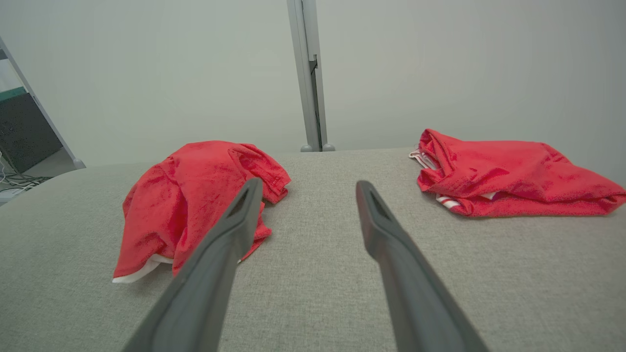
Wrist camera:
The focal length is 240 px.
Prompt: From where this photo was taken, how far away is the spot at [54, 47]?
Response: 70.3cm

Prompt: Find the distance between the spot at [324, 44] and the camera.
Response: 59.8cm

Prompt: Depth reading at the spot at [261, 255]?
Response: 24.7cm

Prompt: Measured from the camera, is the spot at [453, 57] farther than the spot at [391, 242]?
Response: Yep

